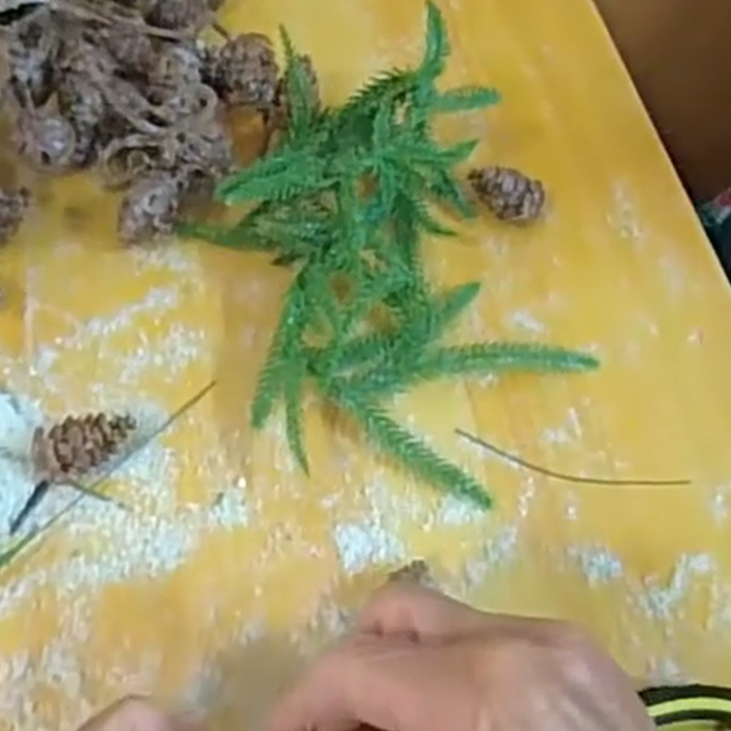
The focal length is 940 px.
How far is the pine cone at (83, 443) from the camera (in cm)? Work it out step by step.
Endpoints: (31, 448), (134, 435)
Actual size: about 3.8 cm
Size in pixels = sqrt((134 - 31)^2 + (448 - 435)^2) = 104 px
Distance from the camera = focal length * actual size / size in pixels = 940 * 3.8 / 104 = 34.3 cm
